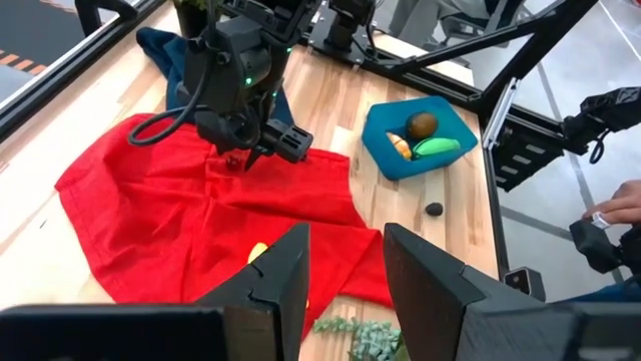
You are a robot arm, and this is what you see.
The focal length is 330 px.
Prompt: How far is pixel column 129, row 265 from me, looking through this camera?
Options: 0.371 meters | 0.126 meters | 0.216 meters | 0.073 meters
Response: 0.371 meters

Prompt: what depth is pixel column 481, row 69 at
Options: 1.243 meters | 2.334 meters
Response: 2.334 meters

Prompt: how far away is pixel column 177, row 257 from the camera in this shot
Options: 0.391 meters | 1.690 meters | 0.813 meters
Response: 0.391 meters

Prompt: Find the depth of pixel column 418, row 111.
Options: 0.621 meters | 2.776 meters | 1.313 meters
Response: 0.621 meters

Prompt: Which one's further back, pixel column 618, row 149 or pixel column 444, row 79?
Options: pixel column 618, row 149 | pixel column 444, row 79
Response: pixel column 618, row 149

